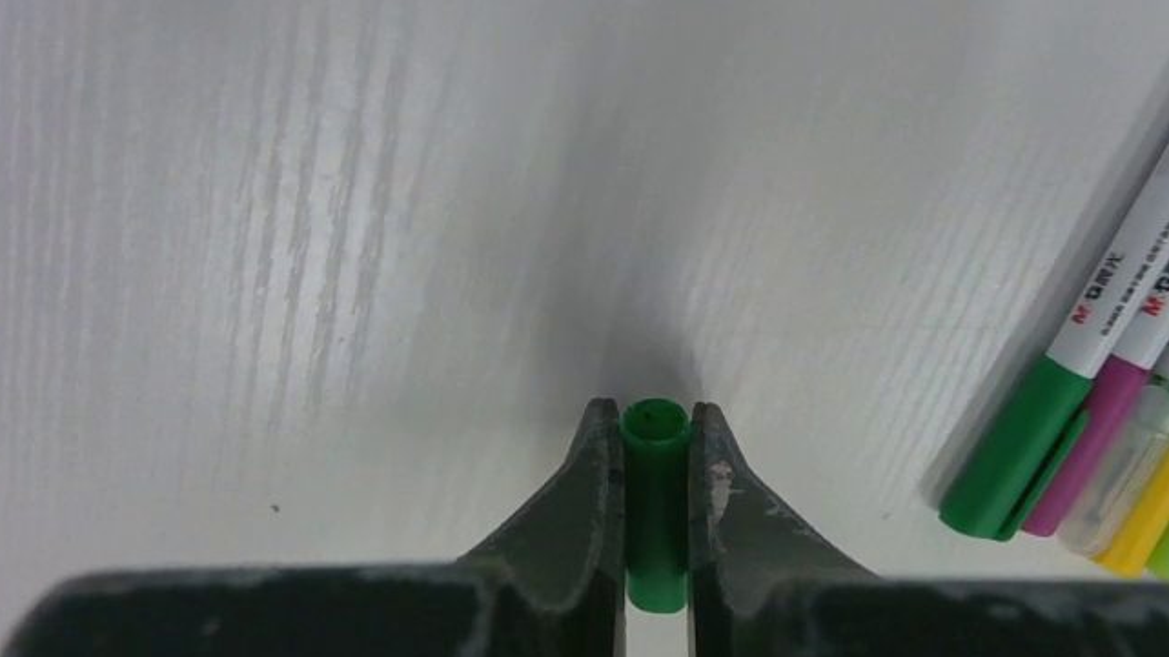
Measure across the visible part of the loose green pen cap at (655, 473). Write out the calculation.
Physical size: about 3.7 cm
Edge pixels: (655, 399), (655, 612)
Size in the image = 612 - 399 = 213 px
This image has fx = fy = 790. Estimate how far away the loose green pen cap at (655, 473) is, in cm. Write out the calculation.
Depth = focal length * physical size / size in the image = 790 * 3.7 / 213 = 13.7 cm
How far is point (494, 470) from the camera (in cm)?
15.4
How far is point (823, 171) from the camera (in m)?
0.143
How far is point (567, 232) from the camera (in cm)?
14.0
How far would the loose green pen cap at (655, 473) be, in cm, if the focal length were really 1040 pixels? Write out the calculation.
Depth = focal length * physical size / size in the image = 1040 * 3.7 / 213 = 18.1 cm
